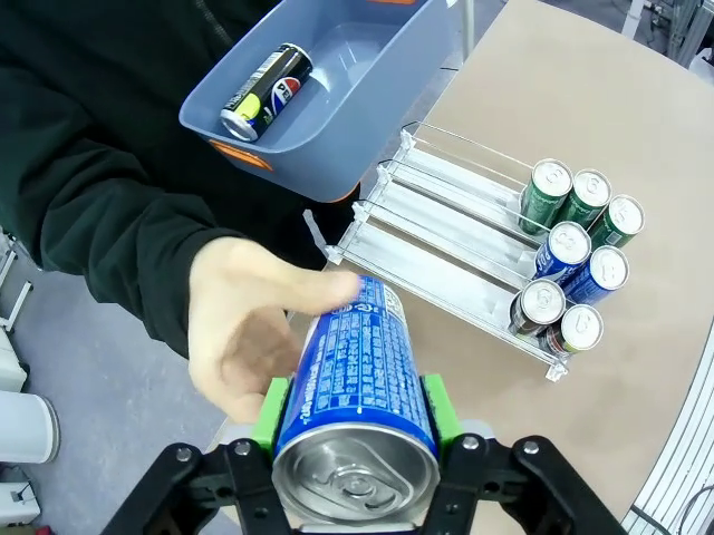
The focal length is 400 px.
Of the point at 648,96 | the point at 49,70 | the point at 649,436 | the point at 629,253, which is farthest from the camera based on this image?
the point at 648,96

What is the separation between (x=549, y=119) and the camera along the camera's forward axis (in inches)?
24.21

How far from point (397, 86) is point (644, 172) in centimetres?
48.6

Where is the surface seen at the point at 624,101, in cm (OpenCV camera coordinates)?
(50.3, -31.8, 59.6)

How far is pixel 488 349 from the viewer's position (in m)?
0.530

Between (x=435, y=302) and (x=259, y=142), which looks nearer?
(x=259, y=142)

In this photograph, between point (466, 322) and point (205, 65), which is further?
point (466, 322)

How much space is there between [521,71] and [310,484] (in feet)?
2.540

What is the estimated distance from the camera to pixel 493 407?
0.505 metres

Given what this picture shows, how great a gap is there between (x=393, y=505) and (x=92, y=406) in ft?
6.864

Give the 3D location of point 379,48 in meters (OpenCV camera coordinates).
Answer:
(0.027, -0.282, 0.459)

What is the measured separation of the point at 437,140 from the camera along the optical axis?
2.112ft

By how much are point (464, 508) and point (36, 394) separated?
2569 mm

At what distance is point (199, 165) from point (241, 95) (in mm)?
130

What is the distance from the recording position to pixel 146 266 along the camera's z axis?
240mm

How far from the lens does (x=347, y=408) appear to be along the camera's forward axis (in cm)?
11.1

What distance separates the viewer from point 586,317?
39.7 cm

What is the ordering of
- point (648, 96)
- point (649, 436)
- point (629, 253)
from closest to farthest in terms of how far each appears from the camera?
1. point (649, 436)
2. point (629, 253)
3. point (648, 96)

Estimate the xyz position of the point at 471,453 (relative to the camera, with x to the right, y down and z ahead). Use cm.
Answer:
(3.3, 5.3, 10.5)

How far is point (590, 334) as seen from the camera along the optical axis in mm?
392

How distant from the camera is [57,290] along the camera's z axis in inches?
74.00

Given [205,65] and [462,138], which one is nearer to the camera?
[205,65]

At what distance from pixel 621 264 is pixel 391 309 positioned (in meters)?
0.348
